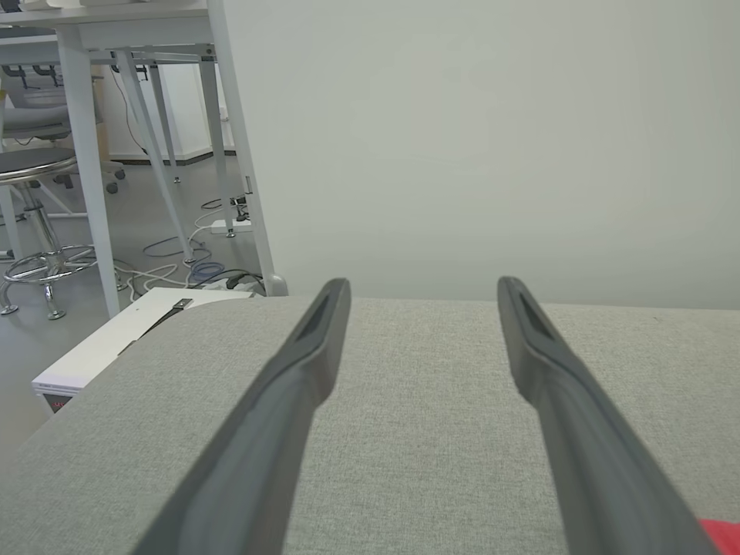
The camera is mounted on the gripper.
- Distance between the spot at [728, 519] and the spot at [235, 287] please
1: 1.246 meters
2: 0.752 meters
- 1
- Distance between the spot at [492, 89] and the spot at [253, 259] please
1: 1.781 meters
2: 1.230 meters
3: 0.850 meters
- 2
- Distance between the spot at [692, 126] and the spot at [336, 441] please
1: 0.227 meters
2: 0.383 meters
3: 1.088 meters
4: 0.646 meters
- 4
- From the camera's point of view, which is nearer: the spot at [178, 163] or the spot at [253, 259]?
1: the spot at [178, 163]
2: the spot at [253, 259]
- 2
